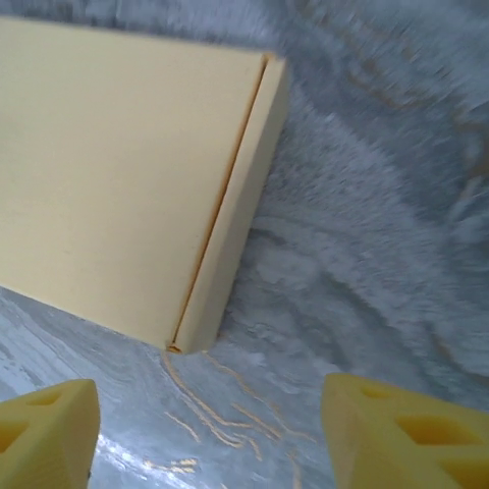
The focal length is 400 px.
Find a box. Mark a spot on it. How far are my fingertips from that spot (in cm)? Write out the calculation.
Where the fingertips would meet: pixel (209, 395), depth ~ 9.3 cm
Box: pixel (79, 167), depth ~ 14.1 cm
Forward = object depth - fingertip depth = 14.1 - 9.3 = 4.8 cm
Right of the fingertips ~ -4.5 cm
Down from the fingertips ~ -6.3 cm
Distance = sqrt(forward**2 + right**2 + down**2) = sqrt(4.8**2 + (-4.5)**2 + (-6.3)**2) = 9.1 cm
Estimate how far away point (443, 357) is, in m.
0.142
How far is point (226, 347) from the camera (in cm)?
16.2
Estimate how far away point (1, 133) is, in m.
0.152
